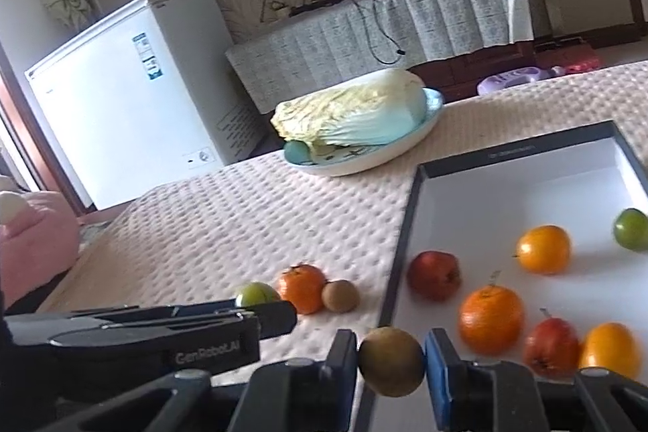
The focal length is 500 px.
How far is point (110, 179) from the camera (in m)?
2.063
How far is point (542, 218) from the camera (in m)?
0.362
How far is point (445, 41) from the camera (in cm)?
175.7
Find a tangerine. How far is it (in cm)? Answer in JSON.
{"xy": [301, 288], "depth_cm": 35.7}
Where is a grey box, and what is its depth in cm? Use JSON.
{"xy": [521, 154], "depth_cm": 39.9}
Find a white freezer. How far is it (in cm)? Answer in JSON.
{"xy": [139, 97], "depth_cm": 181.3}
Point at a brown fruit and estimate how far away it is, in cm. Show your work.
Location: (391, 362)
Opposite edges: (392, 326), (392, 397)
Apparent size = 397 - 326 = 71 px
Actual size ≈ 1.9 cm
Distance from the camera = focal length · actual size / apparent size = 500 · 1.9 / 71 = 13.4 cm
